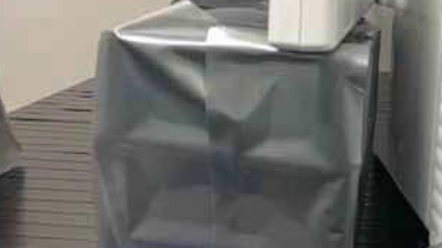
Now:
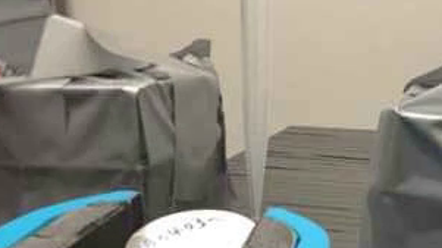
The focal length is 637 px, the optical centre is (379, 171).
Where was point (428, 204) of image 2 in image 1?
[172, 154]
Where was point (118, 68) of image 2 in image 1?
out of view
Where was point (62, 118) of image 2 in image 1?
out of view
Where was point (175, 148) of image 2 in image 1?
out of view
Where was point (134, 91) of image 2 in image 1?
out of view
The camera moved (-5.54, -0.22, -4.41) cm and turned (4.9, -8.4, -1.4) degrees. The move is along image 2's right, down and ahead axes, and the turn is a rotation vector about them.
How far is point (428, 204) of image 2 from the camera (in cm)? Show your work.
Same point in image 1: (172, 154)
Lens distortion: small
Without the rotation = (172, 154) rotated by (-4.9, 8.4, 1.4) degrees = (271, 204)
Parallax in x = 271 − 428 = -157 px
Pixels from centre = 271 − 379 = -108 px
Depth = (focal length × move right − pixels from centre × move ahead) / parallax = (637 × (-5.54) − (-108) × (-4.41)) / (-157) = (-3528.98 − 476.28) / (-157) = -4005.26 / (-157) = 25.5 cm
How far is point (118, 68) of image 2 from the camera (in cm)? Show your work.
Same point in image 1: out of view, so can't triangulate
Depth by eye ≈ 35.8 cm
